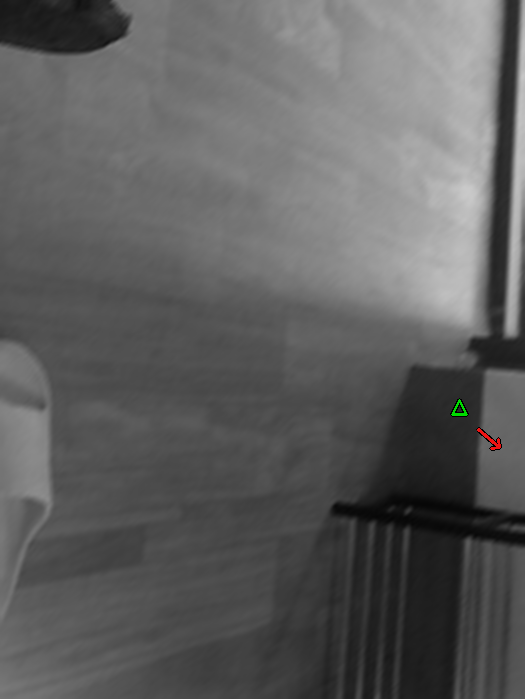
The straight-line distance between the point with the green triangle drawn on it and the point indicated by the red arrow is 9.5 cm.
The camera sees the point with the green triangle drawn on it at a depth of 130.7 cm.
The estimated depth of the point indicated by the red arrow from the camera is 124.0 cm.
